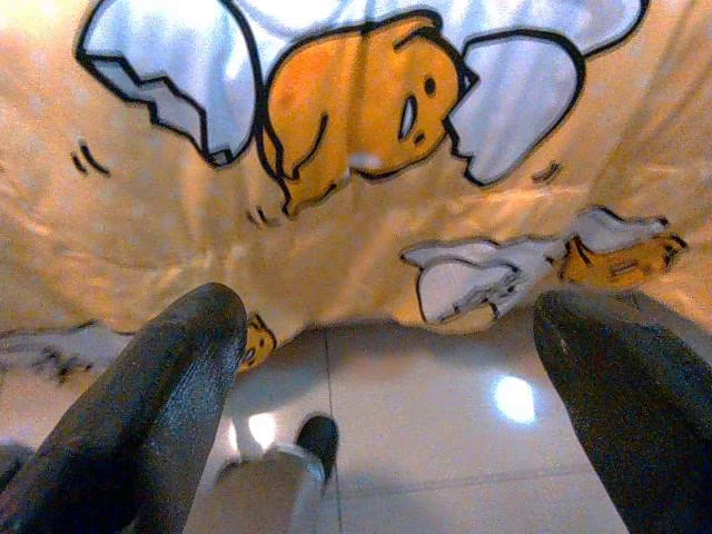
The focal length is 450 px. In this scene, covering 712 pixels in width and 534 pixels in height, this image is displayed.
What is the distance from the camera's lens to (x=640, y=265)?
0.49 m

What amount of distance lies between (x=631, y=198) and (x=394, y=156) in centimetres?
22.5

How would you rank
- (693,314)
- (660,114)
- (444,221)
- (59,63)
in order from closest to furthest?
(59,63) < (660,114) < (444,221) < (693,314)

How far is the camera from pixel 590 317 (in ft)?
0.27

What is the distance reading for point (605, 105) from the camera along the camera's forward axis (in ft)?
0.95

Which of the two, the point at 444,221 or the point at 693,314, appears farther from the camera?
the point at 693,314

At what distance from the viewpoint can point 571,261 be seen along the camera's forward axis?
0.48 meters

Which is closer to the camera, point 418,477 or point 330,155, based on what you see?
point 330,155

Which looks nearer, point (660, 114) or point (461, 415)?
point (660, 114)

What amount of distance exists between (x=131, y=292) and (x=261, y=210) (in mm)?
138

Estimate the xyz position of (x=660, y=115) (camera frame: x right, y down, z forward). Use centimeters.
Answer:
(20.8, -10.1, 30.4)

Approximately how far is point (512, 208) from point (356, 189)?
12.8 cm

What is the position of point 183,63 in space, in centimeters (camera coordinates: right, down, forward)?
(-9.8, -11.2, 25.1)

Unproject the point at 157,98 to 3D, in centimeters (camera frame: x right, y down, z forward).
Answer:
(-11.6, -9.6, 25.9)

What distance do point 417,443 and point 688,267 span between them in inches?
16.51

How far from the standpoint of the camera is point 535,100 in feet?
0.93

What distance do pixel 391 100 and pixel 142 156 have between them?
15.9 centimetres

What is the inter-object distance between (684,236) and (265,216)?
0.42 metres

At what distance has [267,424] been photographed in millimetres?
680

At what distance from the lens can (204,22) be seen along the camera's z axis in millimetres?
244

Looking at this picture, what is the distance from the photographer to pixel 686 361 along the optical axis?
6.8 cm

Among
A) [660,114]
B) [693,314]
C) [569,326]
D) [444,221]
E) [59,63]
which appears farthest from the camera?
[693,314]

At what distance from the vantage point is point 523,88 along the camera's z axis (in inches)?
10.95
